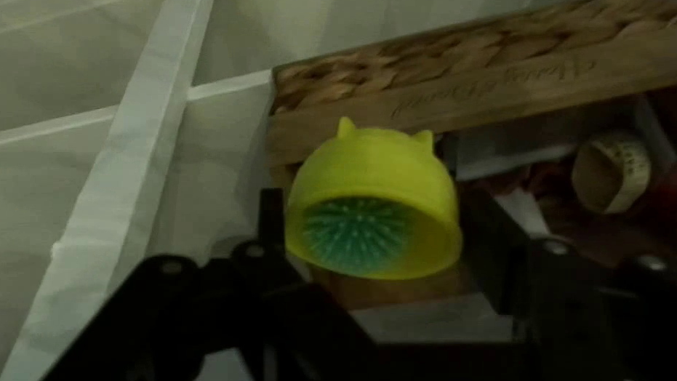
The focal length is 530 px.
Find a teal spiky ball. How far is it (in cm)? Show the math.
Pixel: (356, 227)
Endpoints: (305, 237), (409, 237)
Size in the image = 409 - 305 = 104 px
Actual size ≈ 3.2 cm
Distance from the camera = focal length * actual size / size in the image = 530 * 3.2 / 104 = 16.3 cm
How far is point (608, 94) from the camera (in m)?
0.322
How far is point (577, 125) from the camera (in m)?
0.436
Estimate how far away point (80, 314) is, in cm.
27.9
